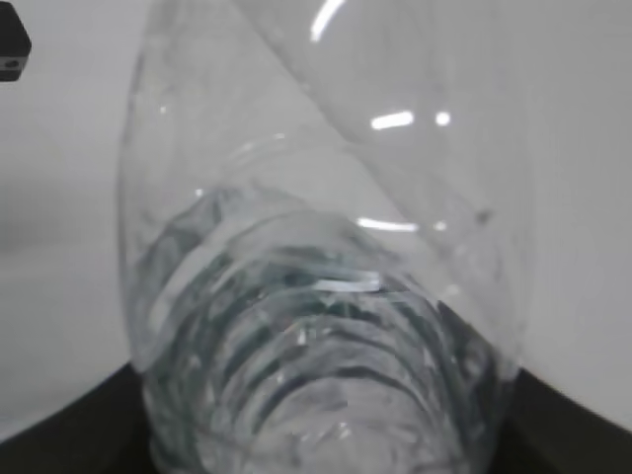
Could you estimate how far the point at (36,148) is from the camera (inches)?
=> 12.0 in
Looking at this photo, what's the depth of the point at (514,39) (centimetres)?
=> 43.4 cm
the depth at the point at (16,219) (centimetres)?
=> 26.7 cm
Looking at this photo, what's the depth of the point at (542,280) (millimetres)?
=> 460 mm
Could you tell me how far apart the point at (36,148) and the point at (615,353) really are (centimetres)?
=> 48.6 cm
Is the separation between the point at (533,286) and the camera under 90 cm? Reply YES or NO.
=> YES
